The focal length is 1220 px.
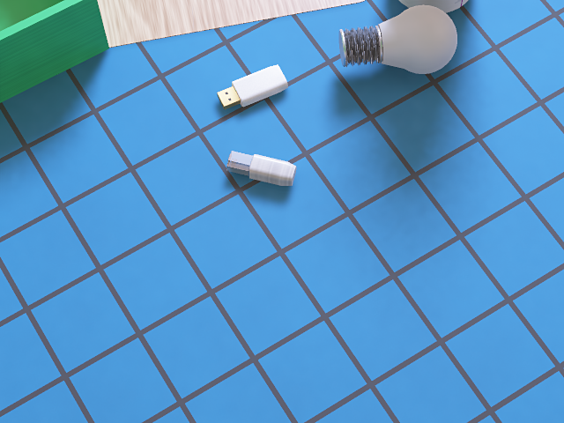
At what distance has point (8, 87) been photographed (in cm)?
80.4

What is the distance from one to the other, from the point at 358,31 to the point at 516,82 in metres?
0.113

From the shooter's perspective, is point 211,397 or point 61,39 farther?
point 61,39

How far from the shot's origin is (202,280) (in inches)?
29.84

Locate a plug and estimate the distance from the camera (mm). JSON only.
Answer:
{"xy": [254, 87], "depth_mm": 806}

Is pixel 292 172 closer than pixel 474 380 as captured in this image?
No

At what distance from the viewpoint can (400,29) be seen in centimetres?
78.9

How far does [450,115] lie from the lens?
80.7 cm

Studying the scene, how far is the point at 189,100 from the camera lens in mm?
813

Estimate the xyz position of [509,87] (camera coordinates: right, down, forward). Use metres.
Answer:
(0.153, -0.083, 0.815)

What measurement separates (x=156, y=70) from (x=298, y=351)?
221mm

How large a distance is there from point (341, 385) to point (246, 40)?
0.827ft

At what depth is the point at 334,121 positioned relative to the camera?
0.806m

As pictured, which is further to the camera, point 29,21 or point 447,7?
point 447,7

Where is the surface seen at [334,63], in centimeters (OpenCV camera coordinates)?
(3.6, -10.0, 82.5)

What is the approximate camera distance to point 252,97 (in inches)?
31.67

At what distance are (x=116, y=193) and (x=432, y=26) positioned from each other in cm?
23.0

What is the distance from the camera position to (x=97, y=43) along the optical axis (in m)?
0.818
